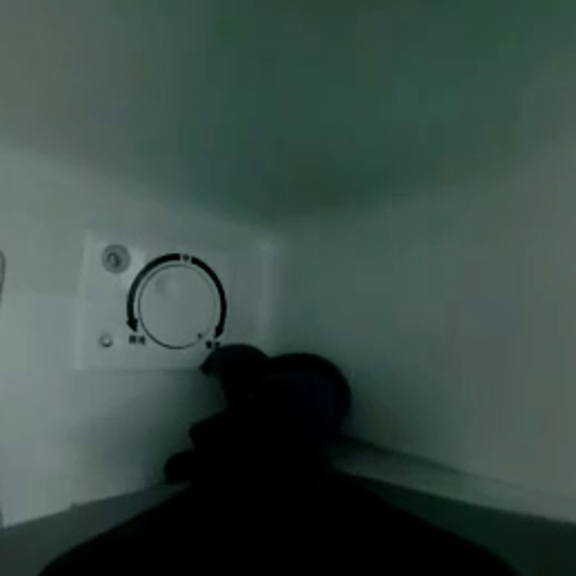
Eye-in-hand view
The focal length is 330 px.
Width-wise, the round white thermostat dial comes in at 36 mm.
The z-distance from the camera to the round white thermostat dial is 139 mm.
